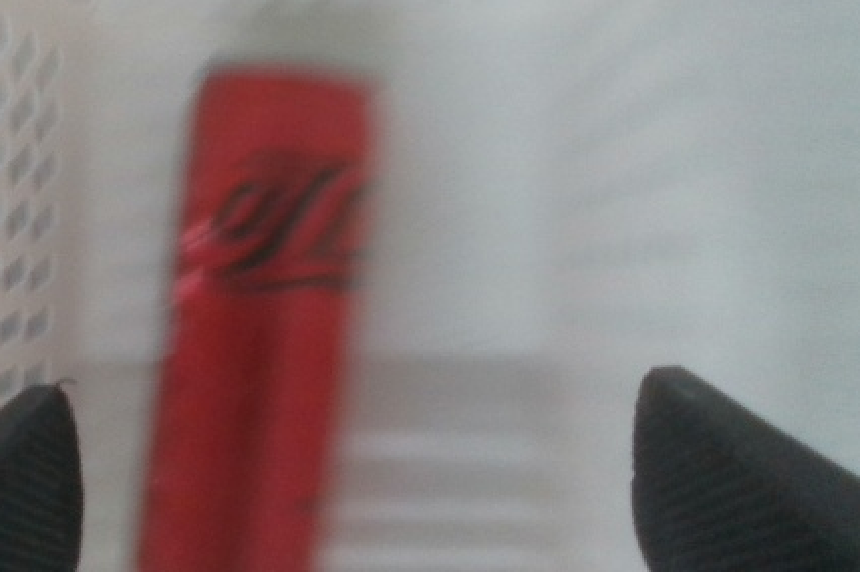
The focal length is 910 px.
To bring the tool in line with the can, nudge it left.
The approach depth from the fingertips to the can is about 10.4 centimetres.
